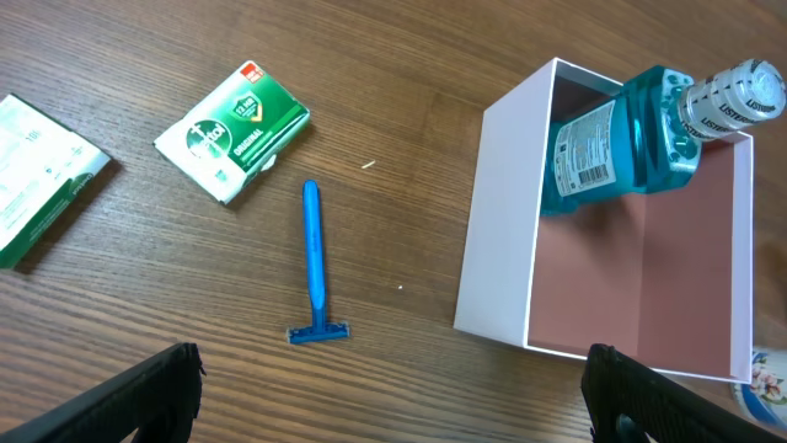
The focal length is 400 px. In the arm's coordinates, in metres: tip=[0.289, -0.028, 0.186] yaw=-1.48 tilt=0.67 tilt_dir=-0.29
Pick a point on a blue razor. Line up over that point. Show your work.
Blue razor: at (324, 331)
Where the gripper would land: (312, 313)
Error right in the image: about 0.009 m
Error up in the image: about -0.013 m
Image right, in the arm's axes = (cos(yaw), sin(yaw)) = (cos(-1.48), sin(-1.48)) = (0.091, -0.996)
Image up, in the arm's axes = (-sin(yaw), cos(yaw)) = (0.996, 0.091)
Move = error right * image right + error up * image up = 0.009 * (0.091, -0.996) + (-0.013) * (0.996, 0.091) = (-0.012, -0.010) m
Target = tip + move = (0.289, -0.028) + (-0.012, -0.010) = (0.277, -0.038) m
Length of the move = sqrt((-0.012)^2 + (-0.010)^2) = 0.016 m
Lined up before moving (within 0.02 m)? 0.016 < 0.02, so yes
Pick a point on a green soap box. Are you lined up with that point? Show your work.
Green soap box: at (228, 137)
Where the gripper would land: (312, 313)
Error right in the image: about -0.061 m
Error up in the image: about 0.112 m
Image right, in the arm's axes = (cos(yaw), sin(yaw)) = (cos(-1.48), sin(-1.48)) = (0.091, -0.996)
Image up, in the arm's axes = (-sin(yaw), cos(yaw)) = (0.996, 0.091)
Move = error right * image right + error up * image up = -0.061 * (0.091, -0.996) + 0.112 * (0.996, 0.091) = (0.106, 0.071) m
Target = tip + move = (0.289, -0.028) + (0.106, 0.071) = (0.395, 0.043) m
Length of the move = sqrt(0.106^2 + 0.071^2) = 0.128 m
Lined up (within 0.02 m)? 0.128 >= 0.02, so no
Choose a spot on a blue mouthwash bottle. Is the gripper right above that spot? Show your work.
Blue mouthwash bottle: at (624, 149)
Where the gripper would land: (312, 313)
Error right in the image: about 0.184 m
Error up in the image: about 0.108 m
Image right, in the arm's axes = (cos(yaw), sin(yaw)) = (cos(-1.48), sin(-1.48)) = (0.091, -0.996)
Image up, in the arm's axes = (-sin(yaw), cos(yaw)) = (0.996, 0.091)
Move = error right * image right + error up * image up = 0.184 * (0.091, -0.996) + 0.108 * (0.996, 0.091) = (0.124, -0.173) m
Target = tip + move = (0.289, -0.028) + (0.124, -0.173) = (0.413, -0.201) m
Length of the move = sqrt(0.124^2 + (-0.173)^2) = 0.213 m
Lined up (within 0.02 m)? 0.213 >= 0.02, so no
